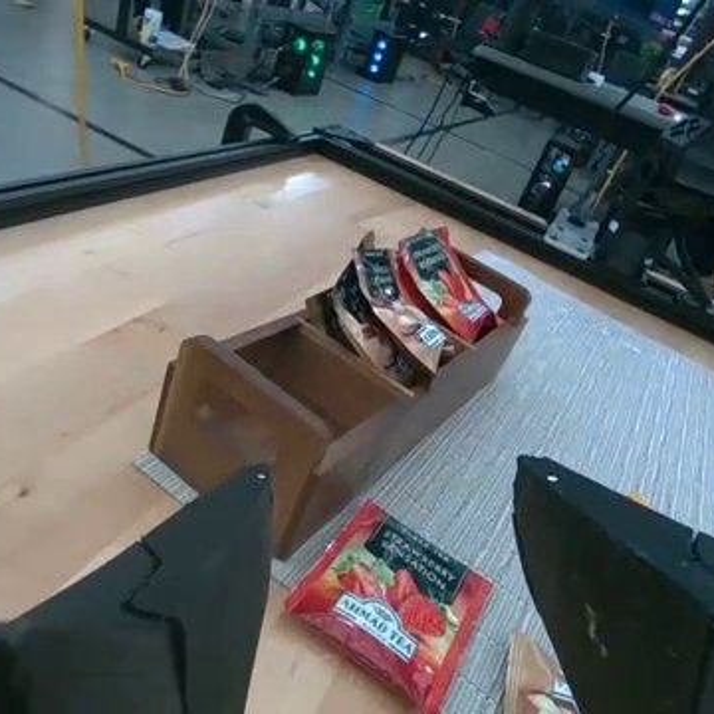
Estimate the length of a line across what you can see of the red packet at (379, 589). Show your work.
Real span ≈ 6.5 cm
Endpoints: (328, 551), (465, 653)
Span in pixels = √((465 − 328)² + (653 − 551)²) = 171 px
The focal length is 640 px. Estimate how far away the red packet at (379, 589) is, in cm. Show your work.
Depth = focal length × real span ÷ span in pixels = 640 × 6.5 ÷ 171 = 24.3 cm
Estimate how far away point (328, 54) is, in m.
4.296
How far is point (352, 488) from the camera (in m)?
0.291
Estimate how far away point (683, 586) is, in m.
0.062
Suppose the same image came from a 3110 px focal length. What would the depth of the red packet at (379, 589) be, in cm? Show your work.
Depth = focal length × real span ÷ span in pixels = 3110 × 6.5 ÷ 171 = 118.2 cm
